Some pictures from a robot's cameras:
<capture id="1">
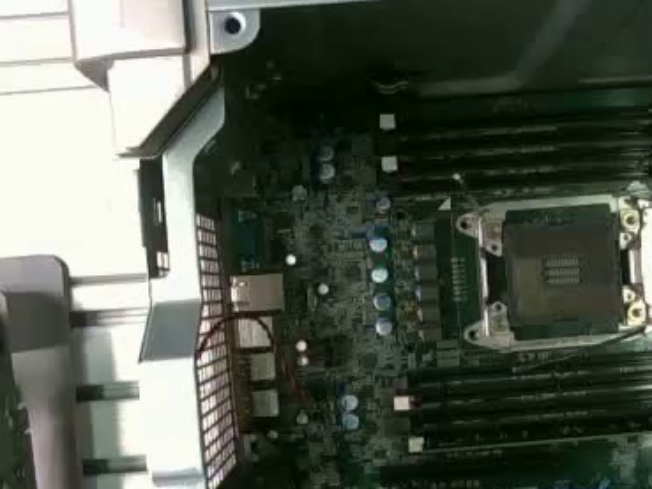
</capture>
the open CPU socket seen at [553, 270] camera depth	13.4 in
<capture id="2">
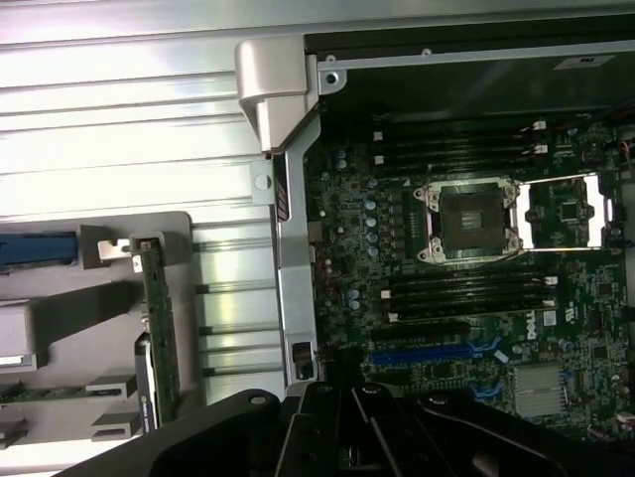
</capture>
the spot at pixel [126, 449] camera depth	3.1 in
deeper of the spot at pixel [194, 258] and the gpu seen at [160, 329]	the spot at pixel [194, 258]
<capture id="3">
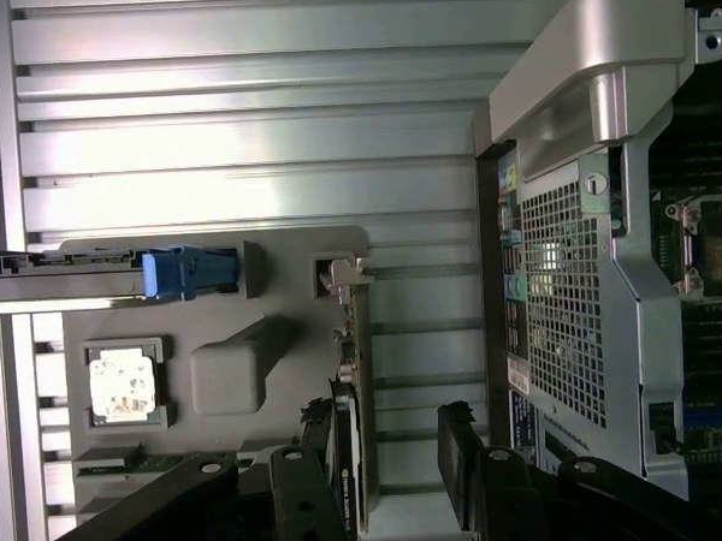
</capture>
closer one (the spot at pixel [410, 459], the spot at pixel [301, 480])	the spot at pixel [301, 480]
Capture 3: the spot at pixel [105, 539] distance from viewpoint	2.9 in
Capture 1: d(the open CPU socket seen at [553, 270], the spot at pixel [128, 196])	8.8 in
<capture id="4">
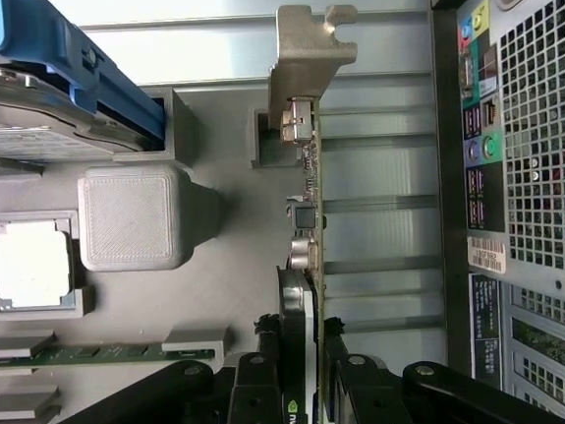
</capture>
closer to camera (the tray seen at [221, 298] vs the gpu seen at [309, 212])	the gpu
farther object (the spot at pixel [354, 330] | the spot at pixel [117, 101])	the spot at pixel [354, 330]
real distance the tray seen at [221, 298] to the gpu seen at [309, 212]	4.7 in
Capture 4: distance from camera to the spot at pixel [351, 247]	9.9 in
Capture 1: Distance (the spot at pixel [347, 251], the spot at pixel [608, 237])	5.2 in
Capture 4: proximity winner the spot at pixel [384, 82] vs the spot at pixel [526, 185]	the spot at pixel [526, 185]
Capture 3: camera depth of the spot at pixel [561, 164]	8.9 in
